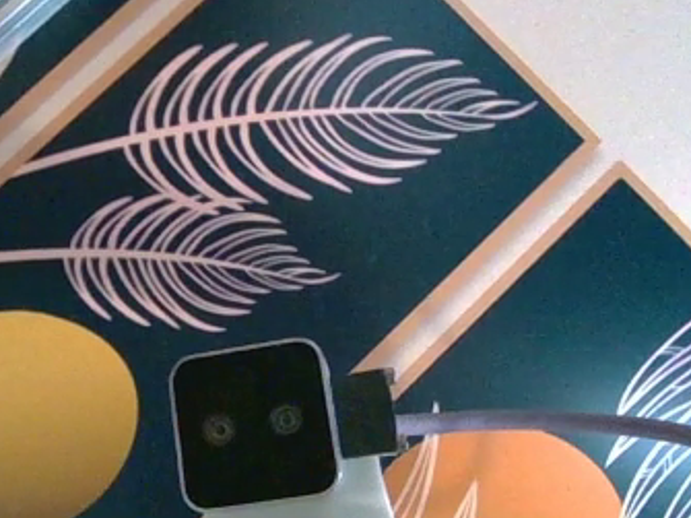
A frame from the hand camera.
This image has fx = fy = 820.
- How far would I have to move to get from pixel (388, 38) to pixel (434, 52) in a straight line? (in mm) No need to be exact.
- 40 millimetres
- Determine the distance from pixel (110, 432) to pixel (506, 219). (in mm) No need to be exact.
- 369 millimetres
- Depth to pixel (362, 510), please. (in mm) No need to be exact.
- 198 millimetres
- Estimate how far from the lens pixel (110, 432) is. (in mm) No need to be exact.
- 628 millimetres
- Estimate how far from the lens pixel (506, 219) is. (in mm) No need to be exact.
- 705 millimetres
- If I drew a straight line from pixel (362, 510) to pixel (555, 368), how long would it be? (in mm) No need to be exact.
- 523 millimetres
- What is the depth value of pixel (555, 368)? (in mm) No need to be exact.
- 693 millimetres
- How much distance separates the camera from pixel (388, 38)? (in mm) No need to be exact.
- 713 millimetres
